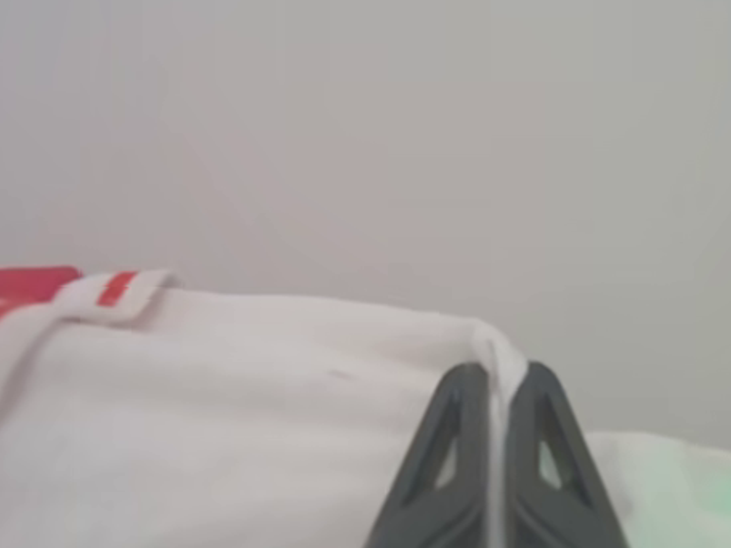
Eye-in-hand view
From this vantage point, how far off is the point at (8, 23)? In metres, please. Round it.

0.32m

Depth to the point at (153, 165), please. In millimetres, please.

333mm

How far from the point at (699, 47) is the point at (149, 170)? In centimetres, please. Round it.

23cm

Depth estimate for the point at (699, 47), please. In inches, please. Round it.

12in

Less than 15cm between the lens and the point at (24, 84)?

no

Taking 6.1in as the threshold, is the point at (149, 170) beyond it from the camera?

yes

